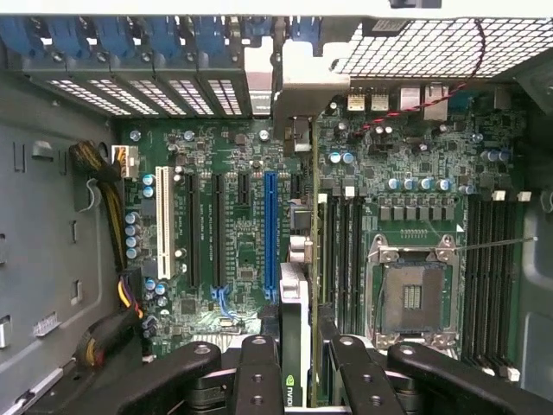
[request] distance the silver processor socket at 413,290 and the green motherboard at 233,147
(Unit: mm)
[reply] 186 millimeters.
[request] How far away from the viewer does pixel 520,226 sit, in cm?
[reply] 27.6 centimeters.
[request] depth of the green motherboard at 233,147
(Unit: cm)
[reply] 26.8 centimeters.
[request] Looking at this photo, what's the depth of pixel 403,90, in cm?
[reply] 23.9 centimeters.
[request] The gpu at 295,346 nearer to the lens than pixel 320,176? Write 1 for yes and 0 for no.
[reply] 1
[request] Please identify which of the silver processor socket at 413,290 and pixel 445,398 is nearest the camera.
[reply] Pixel 445,398.
